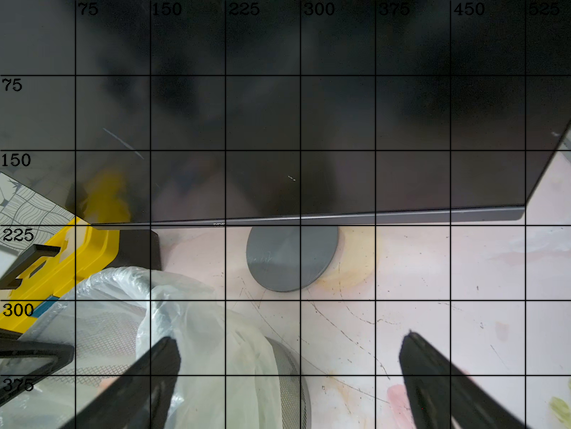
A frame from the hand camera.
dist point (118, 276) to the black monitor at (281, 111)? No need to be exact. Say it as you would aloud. Twenty centimetres
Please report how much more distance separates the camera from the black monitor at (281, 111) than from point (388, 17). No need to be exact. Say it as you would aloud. Five centimetres
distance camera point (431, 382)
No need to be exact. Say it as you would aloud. Eight centimetres
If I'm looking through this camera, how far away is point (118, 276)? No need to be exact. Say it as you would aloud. Twenty-two centimetres
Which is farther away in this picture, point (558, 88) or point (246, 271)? Point (246, 271)
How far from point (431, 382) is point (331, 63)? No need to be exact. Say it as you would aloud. Fourteen centimetres
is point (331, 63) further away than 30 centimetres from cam No
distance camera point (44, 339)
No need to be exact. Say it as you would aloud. Twenty-six centimetres
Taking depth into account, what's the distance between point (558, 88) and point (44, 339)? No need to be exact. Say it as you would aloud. Forty-six centimetres
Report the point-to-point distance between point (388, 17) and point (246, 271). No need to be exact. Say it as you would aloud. Forty-six centimetres
